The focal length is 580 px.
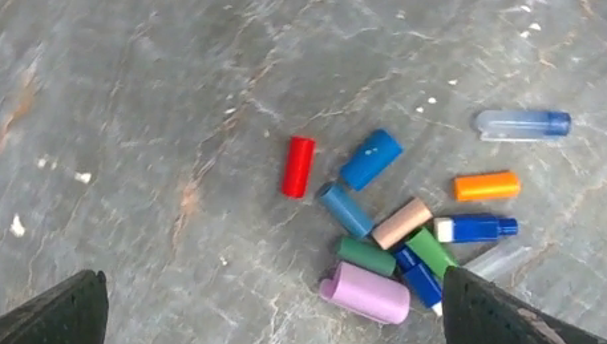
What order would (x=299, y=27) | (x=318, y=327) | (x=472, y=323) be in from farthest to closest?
(x=318, y=327) > (x=299, y=27) > (x=472, y=323)

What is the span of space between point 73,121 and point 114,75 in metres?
0.033

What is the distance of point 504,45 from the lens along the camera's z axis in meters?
0.292

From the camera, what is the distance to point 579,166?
11.79 inches

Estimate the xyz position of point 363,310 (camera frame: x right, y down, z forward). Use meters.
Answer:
(0.030, 0.071, 0.291)

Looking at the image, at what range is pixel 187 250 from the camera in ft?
1.001

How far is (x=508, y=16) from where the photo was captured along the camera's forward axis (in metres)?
0.290

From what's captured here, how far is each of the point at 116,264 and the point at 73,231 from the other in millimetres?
29

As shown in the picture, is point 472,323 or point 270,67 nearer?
point 472,323

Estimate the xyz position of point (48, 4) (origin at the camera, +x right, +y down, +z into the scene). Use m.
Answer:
(-0.129, -0.084, 0.289)

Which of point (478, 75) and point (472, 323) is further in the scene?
point (478, 75)

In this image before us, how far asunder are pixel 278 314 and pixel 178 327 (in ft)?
0.183

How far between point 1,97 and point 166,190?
3.85 inches

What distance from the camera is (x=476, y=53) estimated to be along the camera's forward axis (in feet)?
0.959

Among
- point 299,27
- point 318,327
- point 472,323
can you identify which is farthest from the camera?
point 318,327

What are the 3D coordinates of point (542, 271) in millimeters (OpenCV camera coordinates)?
(126, 53, 307)

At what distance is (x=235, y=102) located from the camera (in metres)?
0.295

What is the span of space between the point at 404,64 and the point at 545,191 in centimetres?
9.9

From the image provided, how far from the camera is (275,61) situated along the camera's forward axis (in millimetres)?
293

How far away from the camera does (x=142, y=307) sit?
0.309 metres

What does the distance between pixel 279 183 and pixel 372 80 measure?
0.071 metres

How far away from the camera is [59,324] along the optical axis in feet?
0.365

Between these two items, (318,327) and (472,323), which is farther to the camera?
(318,327)
